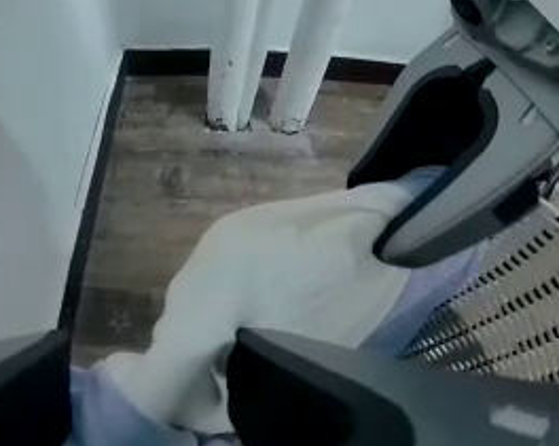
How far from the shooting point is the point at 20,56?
22.7 cm

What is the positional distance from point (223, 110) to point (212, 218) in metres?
0.28

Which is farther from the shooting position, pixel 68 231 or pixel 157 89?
pixel 157 89

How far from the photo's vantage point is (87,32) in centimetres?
44.9

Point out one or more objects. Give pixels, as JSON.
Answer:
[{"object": "cloth", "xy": [267, 261]}]

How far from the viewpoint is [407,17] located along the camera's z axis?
88.5cm

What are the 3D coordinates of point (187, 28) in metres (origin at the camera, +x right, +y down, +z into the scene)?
(-0.211, -0.519, 0.736)

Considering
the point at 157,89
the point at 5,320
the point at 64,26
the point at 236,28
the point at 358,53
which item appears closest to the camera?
the point at 5,320

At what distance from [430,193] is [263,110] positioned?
0.77 metres

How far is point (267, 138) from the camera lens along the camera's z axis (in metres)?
0.81

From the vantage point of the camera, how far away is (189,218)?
64.0 centimetres

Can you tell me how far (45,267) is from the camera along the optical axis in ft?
1.10

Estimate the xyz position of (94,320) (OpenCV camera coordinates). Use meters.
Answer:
(-0.299, 0.179, 0.478)

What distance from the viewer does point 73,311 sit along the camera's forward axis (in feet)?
1.47

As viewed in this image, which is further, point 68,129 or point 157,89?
point 157,89

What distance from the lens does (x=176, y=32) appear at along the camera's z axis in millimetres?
735

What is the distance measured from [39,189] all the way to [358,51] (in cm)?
96.7

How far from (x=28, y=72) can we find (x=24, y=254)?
0.21 metres
